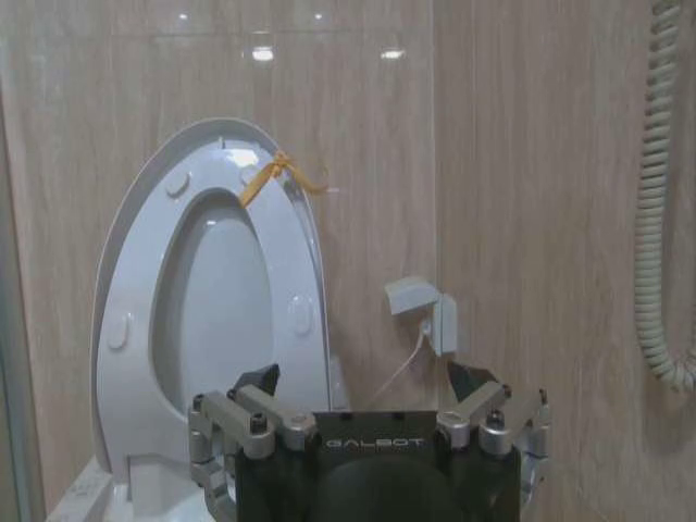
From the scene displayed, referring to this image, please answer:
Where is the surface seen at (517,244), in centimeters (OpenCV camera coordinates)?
(25.8, -2.2, 54.4)

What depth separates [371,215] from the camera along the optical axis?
0.932m

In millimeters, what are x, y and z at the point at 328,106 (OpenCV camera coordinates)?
(-52, -297, 892)

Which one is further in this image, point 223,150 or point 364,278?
point 364,278

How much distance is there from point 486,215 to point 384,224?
32.9 cm

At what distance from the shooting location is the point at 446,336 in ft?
2.665

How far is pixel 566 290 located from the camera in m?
0.433

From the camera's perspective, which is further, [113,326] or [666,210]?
[113,326]

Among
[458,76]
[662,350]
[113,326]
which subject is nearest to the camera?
[662,350]

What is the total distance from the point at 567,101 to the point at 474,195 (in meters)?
0.270

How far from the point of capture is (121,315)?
1.841 ft

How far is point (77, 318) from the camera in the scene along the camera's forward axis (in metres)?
0.905

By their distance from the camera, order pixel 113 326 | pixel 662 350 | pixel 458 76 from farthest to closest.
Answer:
pixel 458 76 → pixel 113 326 → pixel 662 350

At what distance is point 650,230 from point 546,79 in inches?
9.37

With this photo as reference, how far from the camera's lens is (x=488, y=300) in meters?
0.648

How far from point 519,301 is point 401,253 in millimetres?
425

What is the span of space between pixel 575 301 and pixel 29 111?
3.802ft

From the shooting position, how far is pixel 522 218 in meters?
0.528

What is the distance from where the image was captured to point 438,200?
2.978ft

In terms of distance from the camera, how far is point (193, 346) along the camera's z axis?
0.621 meters

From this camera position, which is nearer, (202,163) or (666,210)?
(666,210)

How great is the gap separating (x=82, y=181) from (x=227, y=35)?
45.5 cm

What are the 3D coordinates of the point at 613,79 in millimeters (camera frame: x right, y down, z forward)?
(270, -140, 359)
